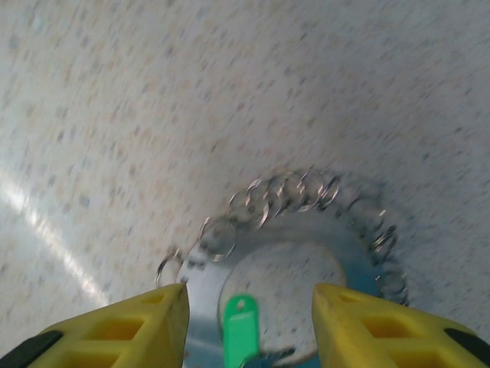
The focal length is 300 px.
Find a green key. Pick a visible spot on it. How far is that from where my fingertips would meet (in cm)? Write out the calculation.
Where the fingertips would meet: at (250, 298), depth ≈ 9.3 cm
Green key: at (239, 330), depth ≈ 18.2 cm
Ahead = object depth − fingertip depth = 18.2 − 9.3 = 8.9 cm
Right of the fingertips ≈ -0.6 cm
Down from the fingertips ≈ 5.2 cm
Straight-line distance = √(ahead² + right² + down²) = √(8.9² + (-0.6)² + 5.2²) = 10.3 cm
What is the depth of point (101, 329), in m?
0.069
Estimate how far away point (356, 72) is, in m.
0.179
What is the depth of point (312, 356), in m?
0.200
